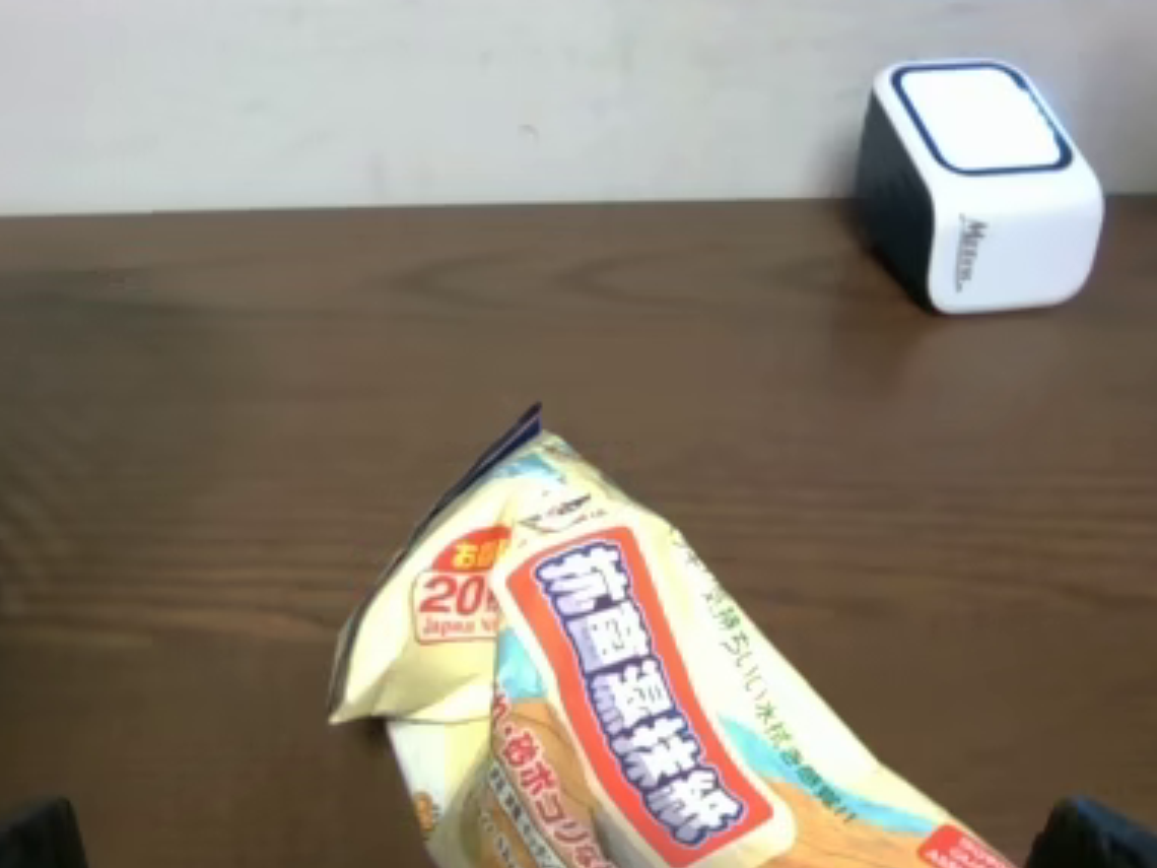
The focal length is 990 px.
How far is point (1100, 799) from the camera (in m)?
0.265
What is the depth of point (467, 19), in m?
0.519
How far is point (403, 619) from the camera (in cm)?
25.4
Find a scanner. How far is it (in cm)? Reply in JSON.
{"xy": [975, 181], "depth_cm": 44.5}
